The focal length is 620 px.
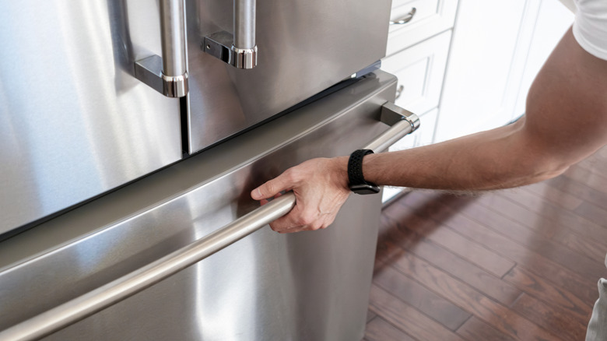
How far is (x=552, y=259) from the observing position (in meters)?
1.63

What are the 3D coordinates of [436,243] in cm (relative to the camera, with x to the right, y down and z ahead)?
(35, 19, 167)

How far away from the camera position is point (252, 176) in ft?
2.33

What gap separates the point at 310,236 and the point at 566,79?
425 millimetres

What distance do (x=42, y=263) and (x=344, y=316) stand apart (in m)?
0.66

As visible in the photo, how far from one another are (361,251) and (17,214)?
24.8 inches

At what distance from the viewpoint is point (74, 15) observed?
48 cm

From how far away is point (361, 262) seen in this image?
1.07 meters

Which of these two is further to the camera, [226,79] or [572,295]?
[572,295]

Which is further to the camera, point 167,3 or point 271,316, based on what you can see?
point 271,316

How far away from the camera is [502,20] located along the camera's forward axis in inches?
65.3

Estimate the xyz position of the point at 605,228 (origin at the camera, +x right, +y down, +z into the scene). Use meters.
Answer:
(0.85, 0.16, 1.75)

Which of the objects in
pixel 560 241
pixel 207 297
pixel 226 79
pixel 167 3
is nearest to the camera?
pixel 167 3

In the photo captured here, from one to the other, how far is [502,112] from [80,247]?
1619 millimetres

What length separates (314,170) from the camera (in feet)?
2.47

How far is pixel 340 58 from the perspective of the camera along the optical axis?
78 cm

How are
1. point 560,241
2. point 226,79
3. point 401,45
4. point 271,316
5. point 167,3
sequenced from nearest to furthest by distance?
point 167,3 → point 226,79 → point 271,316 → point 401,45 → point 560,241

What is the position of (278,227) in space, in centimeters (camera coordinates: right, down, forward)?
(-3, 7, 77)

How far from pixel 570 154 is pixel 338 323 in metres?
0.58

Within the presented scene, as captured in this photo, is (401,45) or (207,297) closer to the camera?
(207,297)

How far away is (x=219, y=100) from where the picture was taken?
25.1 inches

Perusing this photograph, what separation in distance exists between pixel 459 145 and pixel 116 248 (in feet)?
1.29

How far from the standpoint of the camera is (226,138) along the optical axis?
712 mm
